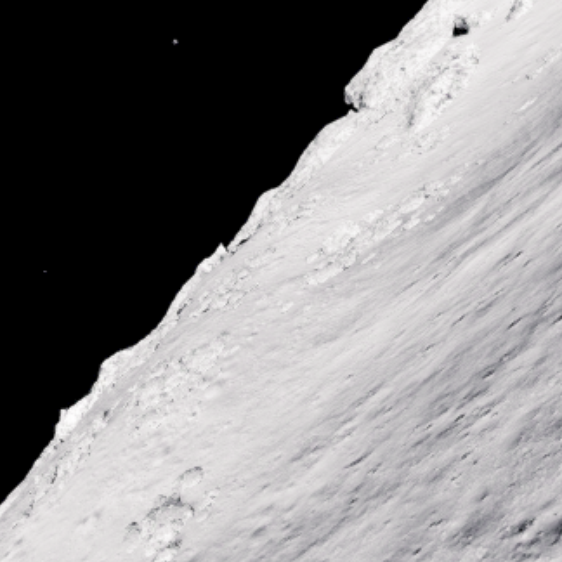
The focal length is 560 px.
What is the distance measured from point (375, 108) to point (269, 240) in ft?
87.7

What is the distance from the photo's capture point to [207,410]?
27742 mm

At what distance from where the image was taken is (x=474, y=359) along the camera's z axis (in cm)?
1553

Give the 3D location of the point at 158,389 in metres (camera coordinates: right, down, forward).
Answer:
(-7.71, 6.80, 33.36)

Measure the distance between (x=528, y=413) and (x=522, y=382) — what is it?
1205mm

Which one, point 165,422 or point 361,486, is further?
point 165,422

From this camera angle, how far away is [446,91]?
51.5m

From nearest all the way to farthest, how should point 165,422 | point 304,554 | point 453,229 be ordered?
point 304,554 < point 453,229 < point 165,422

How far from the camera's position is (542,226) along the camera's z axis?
64.6 feet

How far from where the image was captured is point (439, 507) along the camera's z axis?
11405mm

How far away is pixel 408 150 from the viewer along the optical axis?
1850 inches

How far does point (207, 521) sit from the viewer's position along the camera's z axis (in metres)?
19.5

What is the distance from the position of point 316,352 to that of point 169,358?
1477 centimetres

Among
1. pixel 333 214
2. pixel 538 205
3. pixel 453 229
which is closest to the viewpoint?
pixel 538 205

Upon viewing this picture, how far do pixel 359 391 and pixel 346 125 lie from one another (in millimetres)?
53284

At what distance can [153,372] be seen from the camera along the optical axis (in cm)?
3640

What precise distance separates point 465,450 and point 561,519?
3.53m

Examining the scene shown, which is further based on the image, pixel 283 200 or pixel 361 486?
pixel 283 200

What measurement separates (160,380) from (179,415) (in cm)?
539

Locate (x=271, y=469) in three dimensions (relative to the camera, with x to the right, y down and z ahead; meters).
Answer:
(-0.44, 6.75, 19.60)

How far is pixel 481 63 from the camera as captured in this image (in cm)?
5368

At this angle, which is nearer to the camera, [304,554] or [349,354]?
[304,554]

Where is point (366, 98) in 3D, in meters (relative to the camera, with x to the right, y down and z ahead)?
(9.63, -21.75, 70.88)
